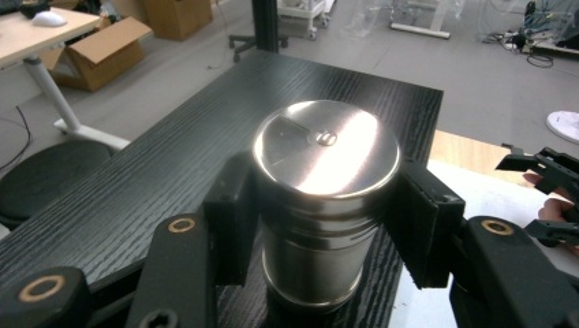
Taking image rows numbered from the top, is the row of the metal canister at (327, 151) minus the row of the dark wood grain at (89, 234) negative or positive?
negative

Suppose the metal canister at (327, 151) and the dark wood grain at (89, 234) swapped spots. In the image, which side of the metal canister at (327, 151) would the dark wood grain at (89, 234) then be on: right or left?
right

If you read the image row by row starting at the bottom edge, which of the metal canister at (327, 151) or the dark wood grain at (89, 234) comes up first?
the dark wood grain

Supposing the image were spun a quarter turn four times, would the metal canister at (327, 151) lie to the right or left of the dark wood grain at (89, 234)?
right

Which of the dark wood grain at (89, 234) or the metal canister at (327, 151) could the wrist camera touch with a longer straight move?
the dark wood grain

